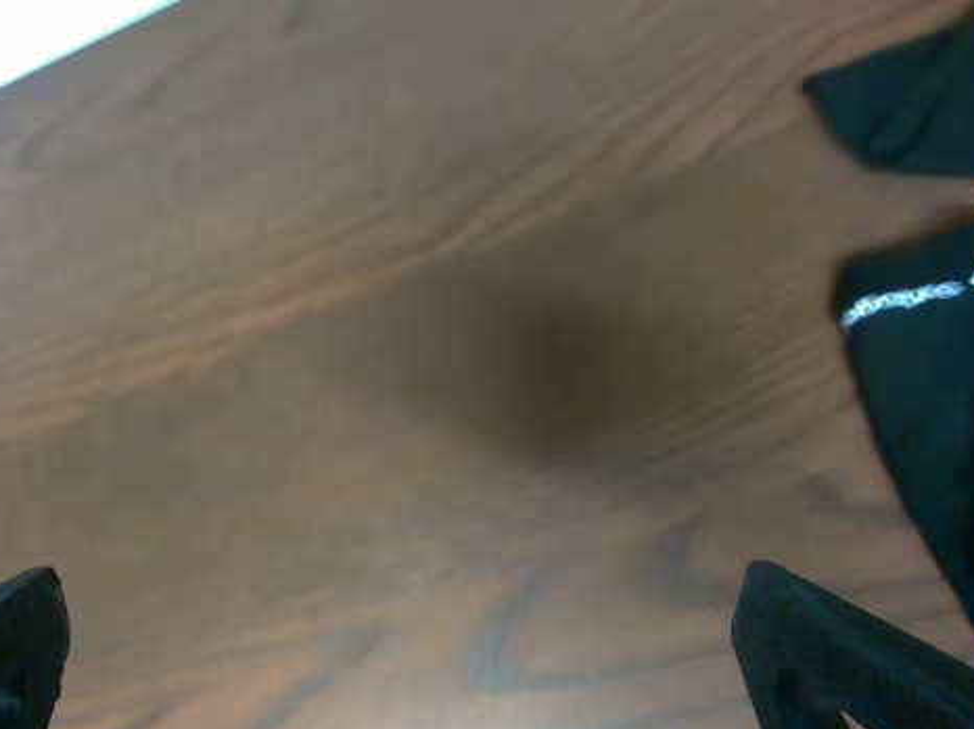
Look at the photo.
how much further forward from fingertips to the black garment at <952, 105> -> approximately 0.296 metres
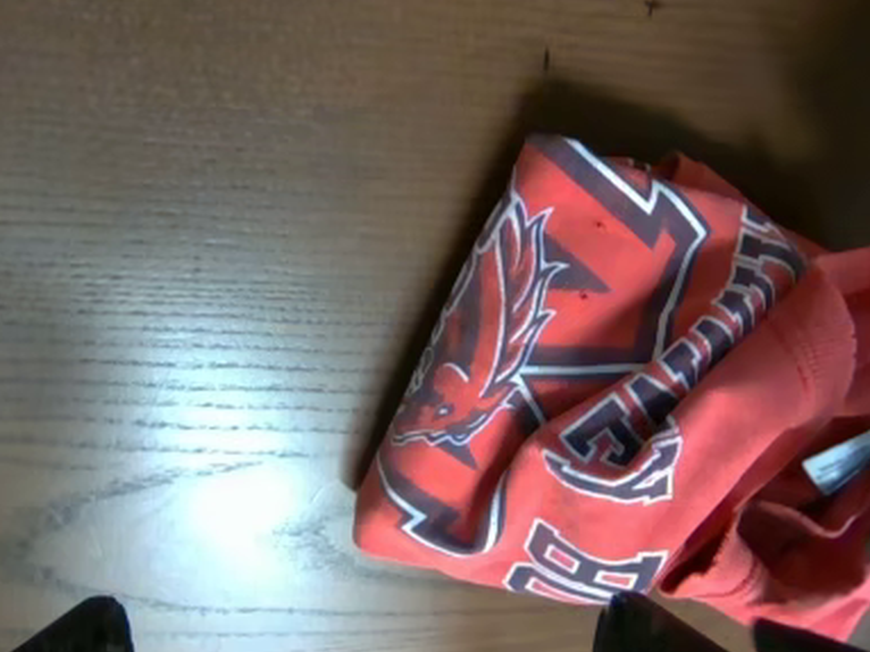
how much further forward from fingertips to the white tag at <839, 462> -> approximately 0.148 metres
